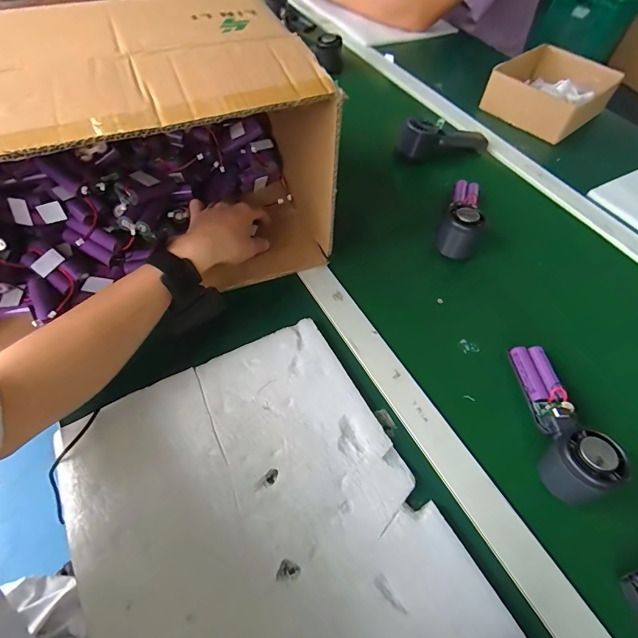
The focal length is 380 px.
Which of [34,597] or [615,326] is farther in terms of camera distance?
[615,326]

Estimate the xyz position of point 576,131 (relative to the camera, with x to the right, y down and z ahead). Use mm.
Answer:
(499, -365, 745)

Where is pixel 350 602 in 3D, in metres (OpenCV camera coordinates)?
(0.025, 0.223, 0.302)

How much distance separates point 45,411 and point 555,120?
863 millimetres

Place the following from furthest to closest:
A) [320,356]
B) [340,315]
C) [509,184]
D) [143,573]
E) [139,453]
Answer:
[509,184]
[340,315]
[320,356]
[139,453]
[143,573]

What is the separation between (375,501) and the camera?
341 mm

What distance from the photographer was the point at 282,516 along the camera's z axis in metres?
0.34

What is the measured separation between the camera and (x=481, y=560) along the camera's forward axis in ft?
1.06

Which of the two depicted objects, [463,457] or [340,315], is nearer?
[463,457]

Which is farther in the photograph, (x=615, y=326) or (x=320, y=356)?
(x=615, y=326)

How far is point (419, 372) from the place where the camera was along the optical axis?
2.254 feet

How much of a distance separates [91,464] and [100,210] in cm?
28.5

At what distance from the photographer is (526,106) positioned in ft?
2.30

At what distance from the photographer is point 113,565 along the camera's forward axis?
30.3cm

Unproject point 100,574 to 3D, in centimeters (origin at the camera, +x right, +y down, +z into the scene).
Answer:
(-17.1, 20.0, 29.9)

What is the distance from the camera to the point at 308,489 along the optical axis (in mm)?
347

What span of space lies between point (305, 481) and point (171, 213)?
35.1 centimetres

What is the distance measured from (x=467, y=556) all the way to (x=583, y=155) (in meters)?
0.70

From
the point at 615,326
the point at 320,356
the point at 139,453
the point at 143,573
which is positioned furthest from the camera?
the point at 615,326

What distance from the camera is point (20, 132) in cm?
28.5

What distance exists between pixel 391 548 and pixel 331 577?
0.05m

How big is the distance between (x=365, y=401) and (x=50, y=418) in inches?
11.49

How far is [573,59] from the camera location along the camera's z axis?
76.2 centimetres
